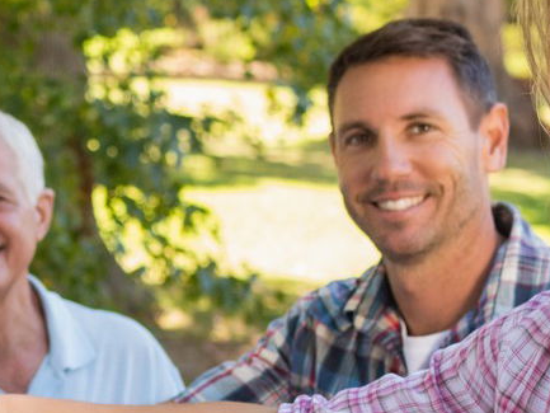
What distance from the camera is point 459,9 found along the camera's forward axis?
715 inches

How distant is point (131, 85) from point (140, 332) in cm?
279

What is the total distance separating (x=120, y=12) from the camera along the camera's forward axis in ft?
21.2

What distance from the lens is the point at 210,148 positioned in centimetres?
722

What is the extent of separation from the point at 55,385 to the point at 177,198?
9.17 feet

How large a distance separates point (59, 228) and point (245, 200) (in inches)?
428

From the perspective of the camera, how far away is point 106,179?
670 centimetres

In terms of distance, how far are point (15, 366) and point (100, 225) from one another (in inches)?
125

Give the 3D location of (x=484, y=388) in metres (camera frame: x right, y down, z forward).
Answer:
(0.29, 0.26, 2.63)

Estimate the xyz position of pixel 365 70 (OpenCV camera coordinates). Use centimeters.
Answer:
(18, -27, 374)

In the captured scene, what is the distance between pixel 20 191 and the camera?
413 cm

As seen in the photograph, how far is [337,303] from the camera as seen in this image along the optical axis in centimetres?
369

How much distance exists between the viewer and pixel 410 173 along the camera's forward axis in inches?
143

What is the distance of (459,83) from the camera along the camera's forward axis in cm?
374

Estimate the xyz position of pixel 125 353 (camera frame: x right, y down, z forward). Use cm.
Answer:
(-34, 34, 417)

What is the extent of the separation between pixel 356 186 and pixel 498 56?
14900 millimetres

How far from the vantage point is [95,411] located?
9.39 ft
